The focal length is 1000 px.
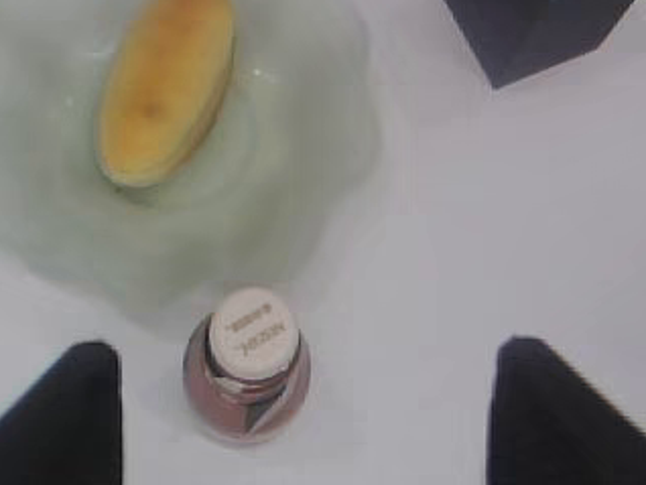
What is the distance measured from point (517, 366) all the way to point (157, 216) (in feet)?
1.422

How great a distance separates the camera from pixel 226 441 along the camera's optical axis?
1.666 ft

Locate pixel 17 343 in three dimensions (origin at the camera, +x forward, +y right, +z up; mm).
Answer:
(510, -155, -51)

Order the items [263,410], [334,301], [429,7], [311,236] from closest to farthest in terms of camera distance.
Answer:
[263,410]
[311,236]
[334,301]
[429,7]

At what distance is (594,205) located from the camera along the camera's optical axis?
1.834 feet

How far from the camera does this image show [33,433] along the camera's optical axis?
96 mm

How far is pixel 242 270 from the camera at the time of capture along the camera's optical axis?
19.42 inches

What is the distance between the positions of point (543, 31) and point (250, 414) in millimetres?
247

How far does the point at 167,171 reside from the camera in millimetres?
495

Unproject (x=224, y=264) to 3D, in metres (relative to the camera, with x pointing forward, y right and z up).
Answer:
(0.501, -0.049, -0.011)

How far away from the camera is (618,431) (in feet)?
0.323

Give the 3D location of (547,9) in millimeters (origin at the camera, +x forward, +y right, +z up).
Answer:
(481, 109, 113)

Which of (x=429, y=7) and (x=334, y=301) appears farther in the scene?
(x=429, y=7)

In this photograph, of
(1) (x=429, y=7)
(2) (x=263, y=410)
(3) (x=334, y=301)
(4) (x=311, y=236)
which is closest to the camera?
(2) (x=263, y=410)

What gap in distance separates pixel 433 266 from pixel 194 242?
0.129 meters

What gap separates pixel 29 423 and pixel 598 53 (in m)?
0.538

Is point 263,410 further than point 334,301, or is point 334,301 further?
point 334,301

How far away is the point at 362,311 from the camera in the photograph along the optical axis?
0.531m

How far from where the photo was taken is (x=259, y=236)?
0.513m

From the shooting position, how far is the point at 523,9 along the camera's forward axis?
0.497 metres

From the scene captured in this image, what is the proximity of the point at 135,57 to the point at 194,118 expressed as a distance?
42 millimetres

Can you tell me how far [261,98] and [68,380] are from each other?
1.494ft
